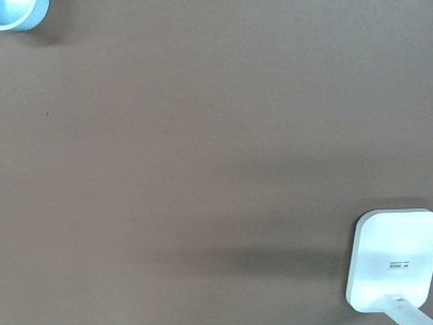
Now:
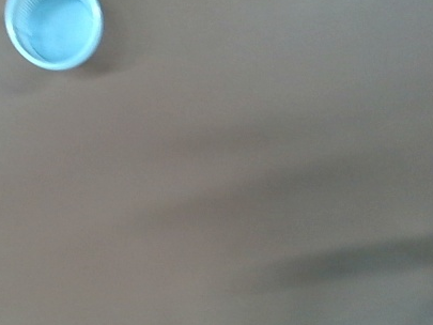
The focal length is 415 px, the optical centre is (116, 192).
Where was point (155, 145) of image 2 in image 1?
[91, 119]
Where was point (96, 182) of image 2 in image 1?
[33, 144]
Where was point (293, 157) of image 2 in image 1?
[218, 153]
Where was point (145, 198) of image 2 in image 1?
[76, 167]
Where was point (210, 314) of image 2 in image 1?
[122, 286]
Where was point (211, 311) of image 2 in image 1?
[123, 283]
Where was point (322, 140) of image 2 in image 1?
[247, 142]
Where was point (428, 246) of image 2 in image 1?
[334, 260]
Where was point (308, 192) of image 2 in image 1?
[228, 189]
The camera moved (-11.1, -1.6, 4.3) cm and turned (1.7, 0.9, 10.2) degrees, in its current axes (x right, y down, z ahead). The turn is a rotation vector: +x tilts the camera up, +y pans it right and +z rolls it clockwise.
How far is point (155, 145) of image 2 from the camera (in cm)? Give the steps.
Same point in image 1: (91, 119)
Lens distortion: small
Without the rotation = (91, 119) rotated by (-1.7, -0.9, -10.2) degrees = (73, 138)
Parallax in x = 73 − 155 = -82 px
Pixels from centre = 73 − 116 = -43 px
Depth = (focal length × move right − pixels from centre × move ahead) ÷ parallax = (415 × (-11.1) − (-43) × 4.3) ÷ (-82) = (-4606.5 − (-184.9)) ÷ (-82) = -4421.6 ÷ (-82) = 53.9 cm
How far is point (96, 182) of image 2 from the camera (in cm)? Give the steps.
Same point in image 1: (33, 144)
Lens distortion: small
Without the rotation = (33, 144) rotated by (-1.7, -0.9, -10.2) degrees = (20, 172)
Parallax in x = 20 − 96 = -76 px
Pixels from centre = 20 − 116 = -96 px
Depth = (focal length × move right − pixels from centre × move ahead) ÷ parallax = (415 × (-11.1) − (-96) × 4.3) ÷ (-76) = (-4606.5 − (-412.8)) ÷ (-76) = -4193.7 ÷ (-76) = 55.2 cm
